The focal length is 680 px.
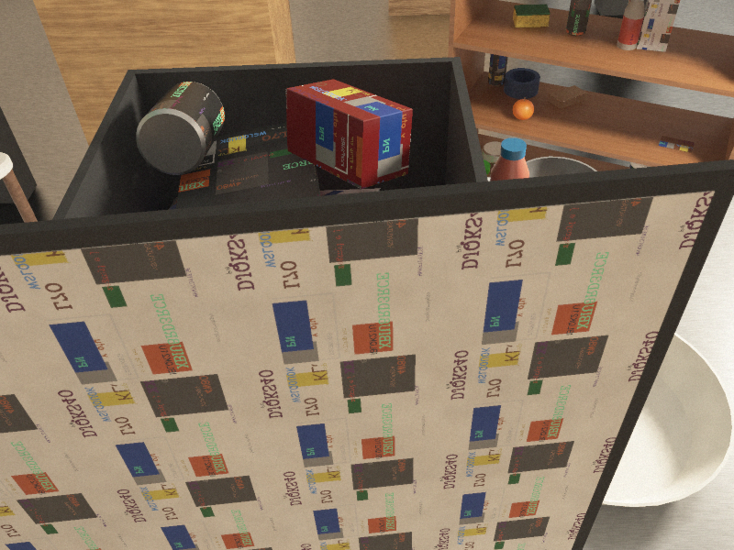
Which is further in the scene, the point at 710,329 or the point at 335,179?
the point at 335,179

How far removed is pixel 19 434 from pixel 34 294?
101 mm

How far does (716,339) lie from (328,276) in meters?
0.646

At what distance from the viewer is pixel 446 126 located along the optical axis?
0.866m

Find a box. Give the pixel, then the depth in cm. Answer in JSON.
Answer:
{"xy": [349, 132], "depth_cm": 68.0}

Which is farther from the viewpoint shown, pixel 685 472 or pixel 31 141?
pixel 31 141

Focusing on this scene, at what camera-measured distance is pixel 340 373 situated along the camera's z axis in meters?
0.321

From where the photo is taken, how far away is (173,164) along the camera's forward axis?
73.1 cm

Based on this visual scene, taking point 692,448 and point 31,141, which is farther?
point 31,141

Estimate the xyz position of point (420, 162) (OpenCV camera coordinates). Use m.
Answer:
(0.071, -0.150, 0.904)

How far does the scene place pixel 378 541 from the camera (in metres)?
0.450

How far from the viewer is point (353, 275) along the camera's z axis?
0.277 meters

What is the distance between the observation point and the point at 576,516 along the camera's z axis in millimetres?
453

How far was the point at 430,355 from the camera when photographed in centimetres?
31.8

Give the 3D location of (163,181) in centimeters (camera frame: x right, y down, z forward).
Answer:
(-27.2, -12.5, 90.8)

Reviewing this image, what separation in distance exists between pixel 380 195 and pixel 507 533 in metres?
0.303

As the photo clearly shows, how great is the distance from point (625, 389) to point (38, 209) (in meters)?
2.170

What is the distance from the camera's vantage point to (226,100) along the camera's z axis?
0.837 m

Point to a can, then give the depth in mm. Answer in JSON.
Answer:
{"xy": [181, 128], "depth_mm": 710}
